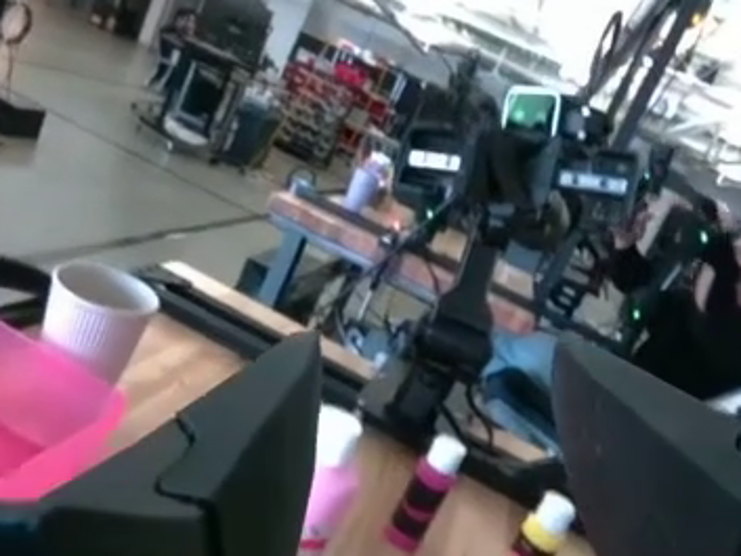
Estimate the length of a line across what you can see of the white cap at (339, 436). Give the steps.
Physical size ≈ 3.1 cm
Endpoints: (337, 466), (341, 409)
Apparent size = √((341 - 337)² + (466 - 409)²) = 57 px
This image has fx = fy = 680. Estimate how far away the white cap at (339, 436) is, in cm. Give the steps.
Depth = focal length × physical size / apparent size = 680 × 3.1 / 57 = 37.0 cm
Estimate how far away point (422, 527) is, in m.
0.578
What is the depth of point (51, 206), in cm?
364.6
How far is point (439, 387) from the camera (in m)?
0.765
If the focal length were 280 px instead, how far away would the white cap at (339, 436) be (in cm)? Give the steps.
Depth = focal length × physical size / apparent size = 280 × 3.1 / 57 = 15.2 cm
